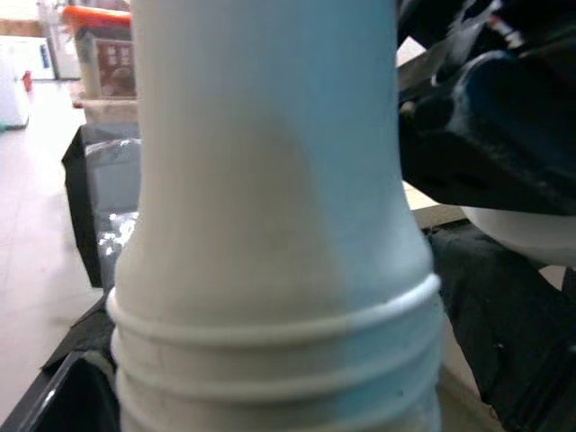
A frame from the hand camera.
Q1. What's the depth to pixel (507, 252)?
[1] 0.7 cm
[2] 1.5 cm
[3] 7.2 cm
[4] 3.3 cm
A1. [3]

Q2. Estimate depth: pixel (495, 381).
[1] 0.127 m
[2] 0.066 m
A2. [2]

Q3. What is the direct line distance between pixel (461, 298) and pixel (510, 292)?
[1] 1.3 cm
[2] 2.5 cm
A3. [1]

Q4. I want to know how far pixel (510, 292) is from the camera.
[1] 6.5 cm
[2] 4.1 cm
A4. [1]

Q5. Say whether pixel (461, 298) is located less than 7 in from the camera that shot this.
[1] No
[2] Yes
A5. [2]

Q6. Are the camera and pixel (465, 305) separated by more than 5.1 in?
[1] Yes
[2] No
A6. [2]

